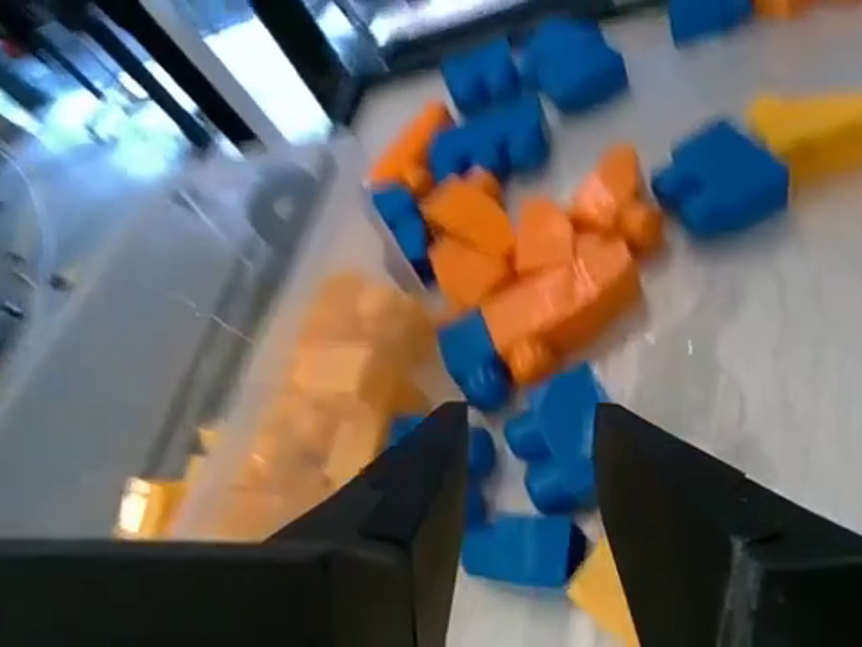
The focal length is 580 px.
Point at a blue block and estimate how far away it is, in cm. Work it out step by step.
Pixel: (719, 187)
Opposite edges: (681, 224), (761, 147)
Size in the image = sqrt((761 - 681)^2 + (224 - 147)^2) = 111 px
True size ≈ 6.2 cm
Distance = focal length * true size / size in the image = 580 * 6.2 / 111 = 32.4 cm
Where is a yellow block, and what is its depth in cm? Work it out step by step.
Pixel: (819, 132)
Opposite edges: (816, 97), (819, 178)
Size in the image = sqrt((819 - 816)^2 + (178 - 97)^2) = 81 px
True size ≈ 4.7 cm
Distance = focal length * true size / size in the image = 580 * 4.7 / 81 = 33.7 cm
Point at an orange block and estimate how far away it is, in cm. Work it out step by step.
Pixel: (545, 241)
Opposite edges: (518, 233), (573, 237)
Size in the image = sqrt((573 - 518)^2 + (237 - 233)^2) = 55 px
True size ≈ 3.7 cm
Distance = focal length * true size / size in the image = 580 * 3.7 / 55 = 39.0 cm
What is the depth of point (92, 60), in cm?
345.0
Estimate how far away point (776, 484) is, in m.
0.268
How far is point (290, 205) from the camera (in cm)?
49.4
